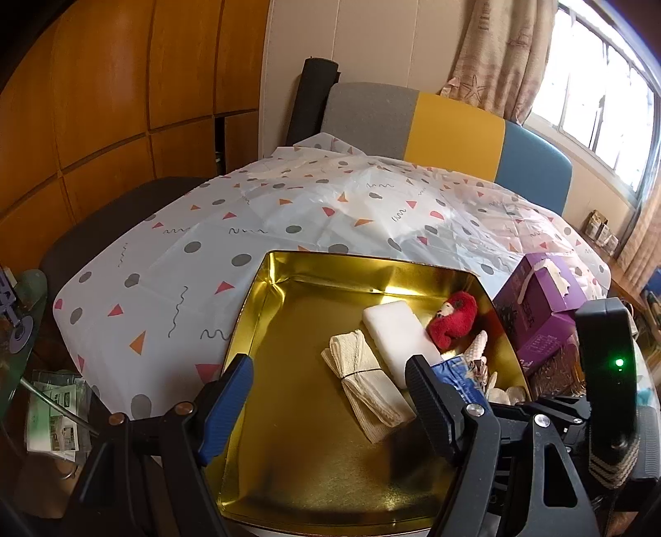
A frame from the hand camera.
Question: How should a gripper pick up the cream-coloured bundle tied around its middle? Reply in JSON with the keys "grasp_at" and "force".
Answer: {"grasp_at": "the tied middle", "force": "gentle"}

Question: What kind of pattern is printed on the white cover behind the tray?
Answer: It has scattered triangles, dots and squiggly lines.

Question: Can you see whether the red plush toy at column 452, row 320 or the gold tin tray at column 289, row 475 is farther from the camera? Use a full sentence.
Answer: Seen from the camera, of the red plush toy at column 452, row 320 and the gold tin tray at column 289, row 475 the further one is the red plush toy.

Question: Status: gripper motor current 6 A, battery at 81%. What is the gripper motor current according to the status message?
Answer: 6 A

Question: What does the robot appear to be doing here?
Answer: Sorting or picking up small items

